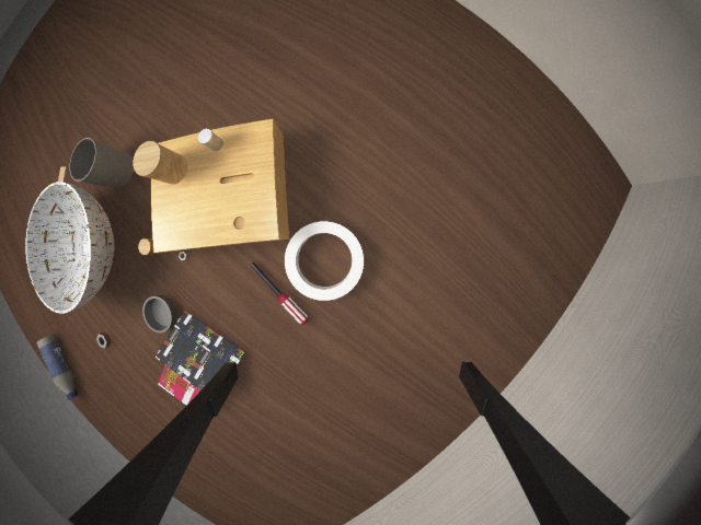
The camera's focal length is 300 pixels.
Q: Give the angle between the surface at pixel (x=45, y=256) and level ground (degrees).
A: 72
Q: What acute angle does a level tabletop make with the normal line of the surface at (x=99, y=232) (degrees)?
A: 9
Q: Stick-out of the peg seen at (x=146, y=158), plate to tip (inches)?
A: 2.6
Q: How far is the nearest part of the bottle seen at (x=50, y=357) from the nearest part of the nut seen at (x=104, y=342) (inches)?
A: 5.8
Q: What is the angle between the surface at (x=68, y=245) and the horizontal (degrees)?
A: 49
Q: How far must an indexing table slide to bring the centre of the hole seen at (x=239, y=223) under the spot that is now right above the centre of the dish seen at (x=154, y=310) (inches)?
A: 8.5
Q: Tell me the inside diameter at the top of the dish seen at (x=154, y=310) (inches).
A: 2.1
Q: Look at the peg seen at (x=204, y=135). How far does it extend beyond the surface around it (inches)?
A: 1.4
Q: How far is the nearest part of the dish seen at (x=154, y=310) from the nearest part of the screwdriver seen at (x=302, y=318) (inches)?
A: 5.9
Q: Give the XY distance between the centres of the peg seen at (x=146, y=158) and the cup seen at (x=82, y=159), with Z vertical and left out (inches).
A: 6.7
